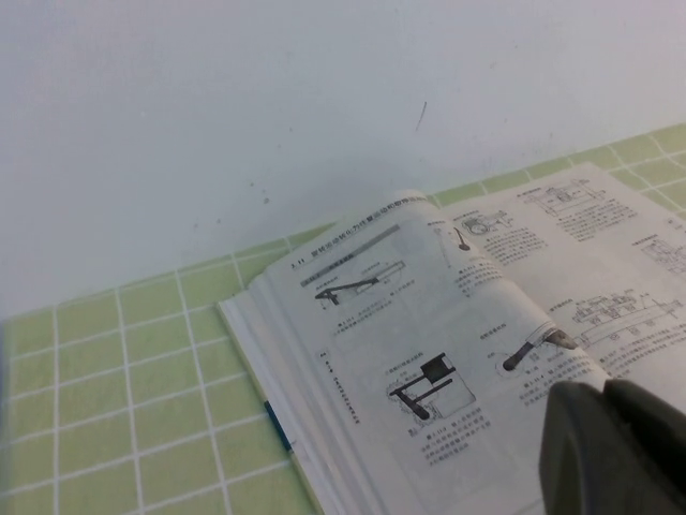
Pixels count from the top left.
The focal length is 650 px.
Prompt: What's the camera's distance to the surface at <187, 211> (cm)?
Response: approximately 53.8 centimetres

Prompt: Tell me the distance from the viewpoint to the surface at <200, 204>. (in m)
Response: approximately 0.538 metres

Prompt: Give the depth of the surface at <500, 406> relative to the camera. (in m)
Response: approximately 0.397 metres

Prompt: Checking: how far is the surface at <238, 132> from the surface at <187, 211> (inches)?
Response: approximately 3.2 inches

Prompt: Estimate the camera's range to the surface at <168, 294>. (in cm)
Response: approximately 54.7 centimetres

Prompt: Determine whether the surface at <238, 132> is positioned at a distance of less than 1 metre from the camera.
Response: yep

